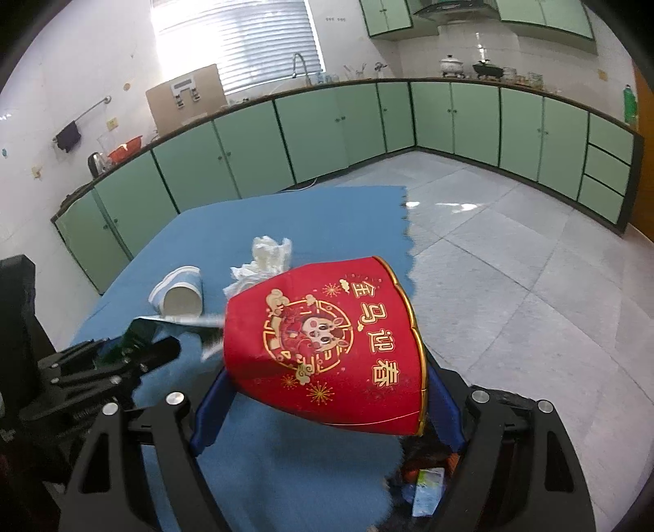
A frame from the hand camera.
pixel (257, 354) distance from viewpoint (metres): 0.093
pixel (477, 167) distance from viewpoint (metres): 1.724
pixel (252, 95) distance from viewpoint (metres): 1.624
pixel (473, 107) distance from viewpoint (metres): 1.433
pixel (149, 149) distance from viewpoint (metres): 1.121
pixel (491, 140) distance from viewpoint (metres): 1.485
